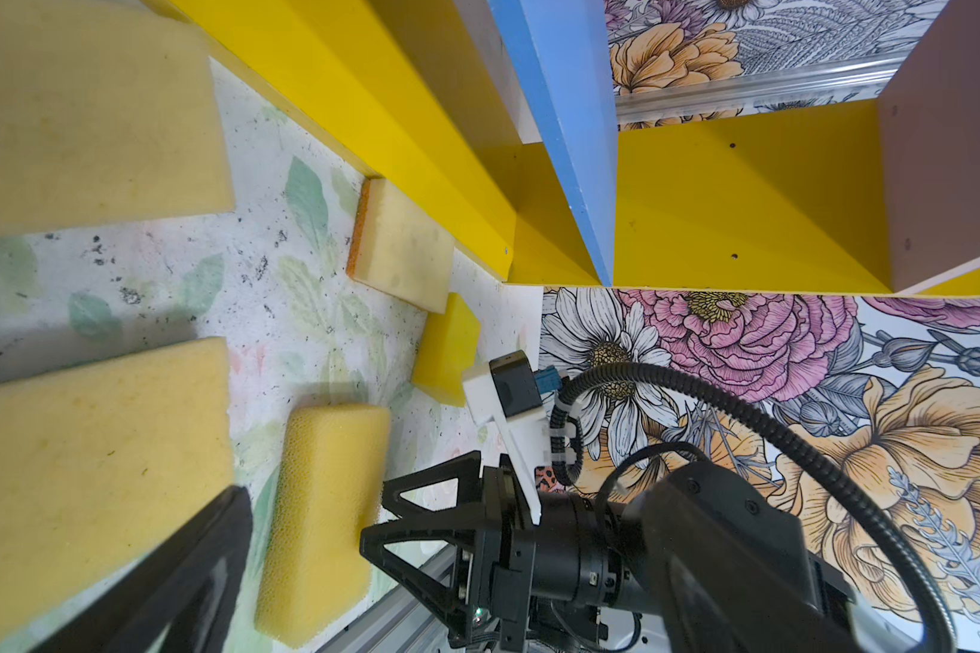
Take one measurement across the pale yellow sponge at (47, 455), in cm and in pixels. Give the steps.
Real size ≈ 6.8 cm
Edge pixels: (31, 379), (78, 592)
Size in pixels = √((78 - 31)² + (592 - 379)²) = 218 px
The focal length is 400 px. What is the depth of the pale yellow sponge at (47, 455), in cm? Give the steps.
Distance = focal length × real size / size in pixels = 400 × 6.8 / 218 = 12.5 cm
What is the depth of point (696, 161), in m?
0.491
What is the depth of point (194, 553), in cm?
7.3
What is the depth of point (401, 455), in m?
0.345
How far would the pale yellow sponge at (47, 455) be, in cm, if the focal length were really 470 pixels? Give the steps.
Distance = focal length × real size / size in pixels = 470 × 6.8 / 218 = 14.7 cm
